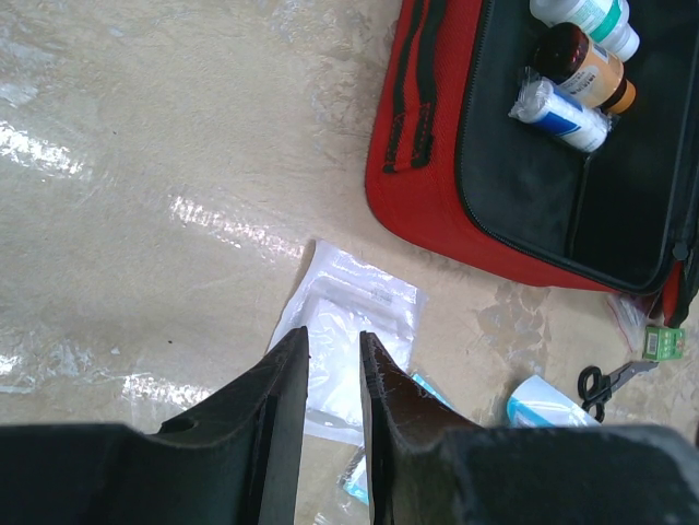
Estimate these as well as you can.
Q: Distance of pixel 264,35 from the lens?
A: About 0.237 m
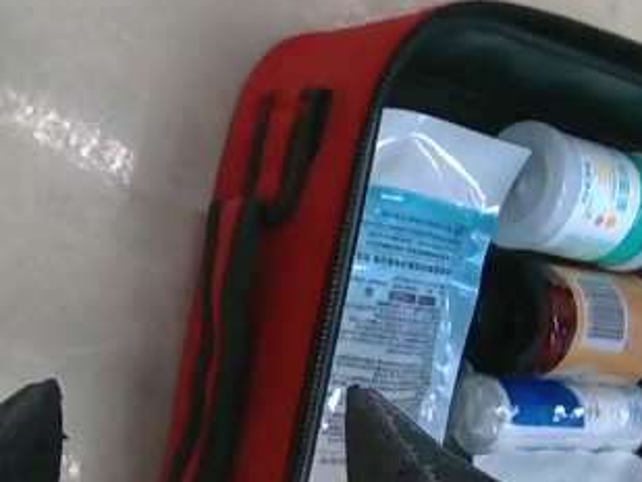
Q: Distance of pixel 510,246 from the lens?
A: About 0.302 m
